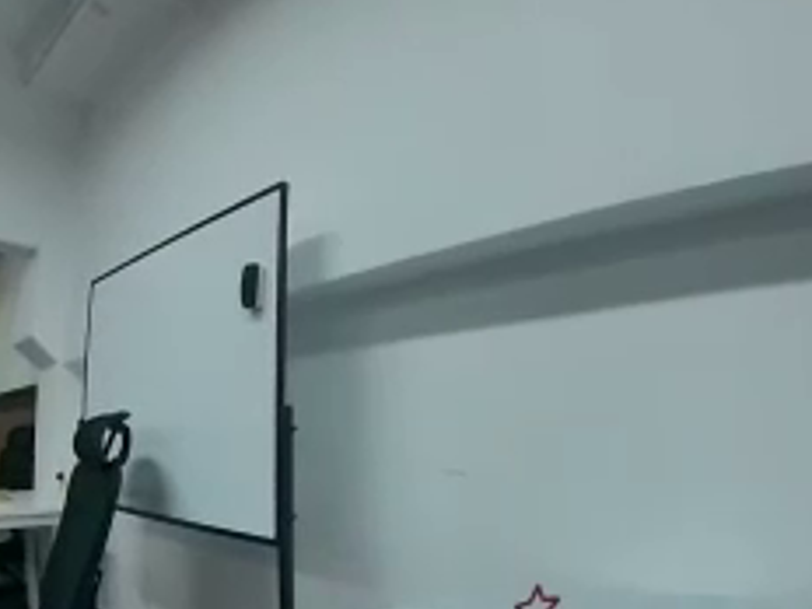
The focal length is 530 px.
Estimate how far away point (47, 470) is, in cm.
271.3
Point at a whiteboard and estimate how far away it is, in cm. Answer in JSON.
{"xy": [180, 355], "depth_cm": 153.5}
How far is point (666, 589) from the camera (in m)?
0.894
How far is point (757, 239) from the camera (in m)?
0.843
